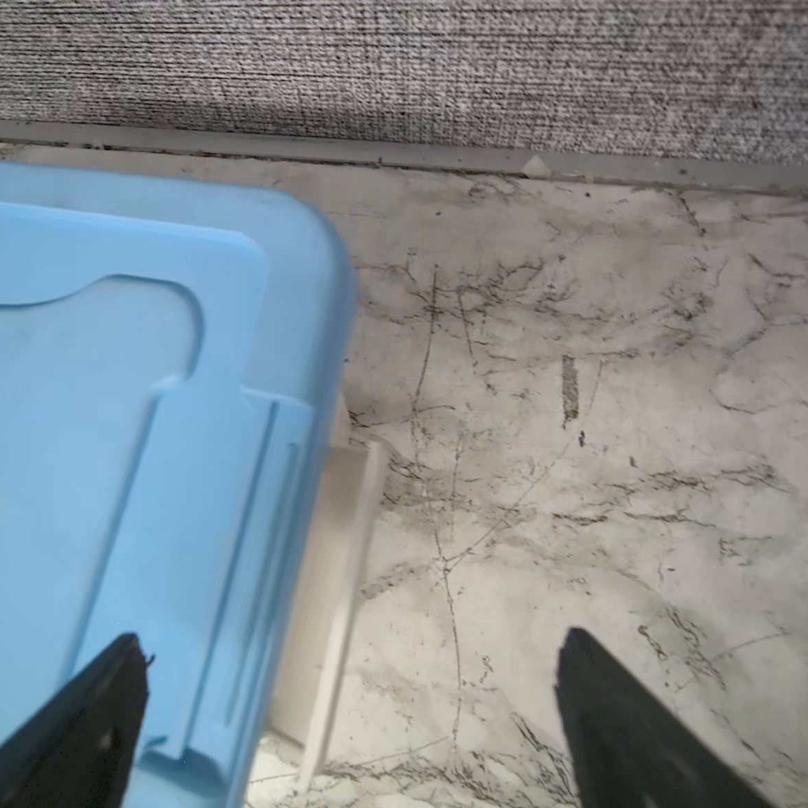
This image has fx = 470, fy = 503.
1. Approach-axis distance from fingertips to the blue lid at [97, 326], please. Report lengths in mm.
95 millimeters
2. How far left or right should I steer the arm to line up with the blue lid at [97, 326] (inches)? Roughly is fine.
3 inches left
